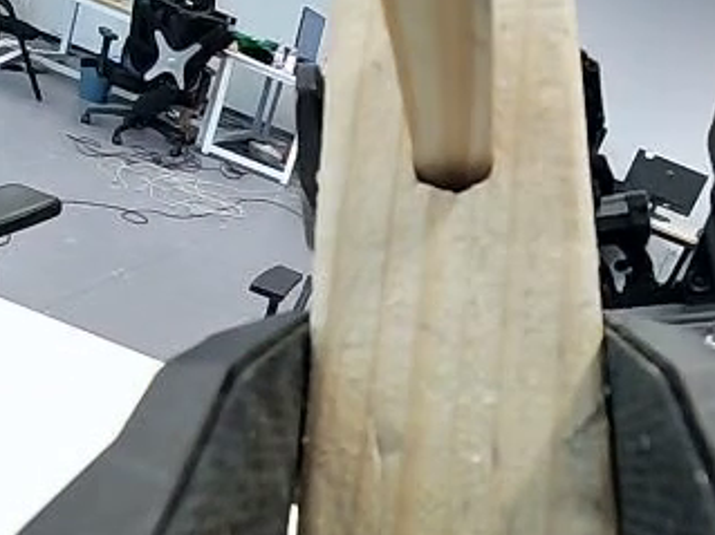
closer to camera: the point at (521, 86) or the point at (698, 498)? the point at (698, 498)
What's the z-distance of the point at (420, 121) from the camera? 79mm
Calculate the distance from the point at (397, 491) to the point at (521, 86). 59mm
So how far away from us is the point at (397, 491) in this picture? 84mm
What's the distance from my viewpoint to the point at (559, 336)? 85mm
Depth to the point at (294, 359), please. 88mm
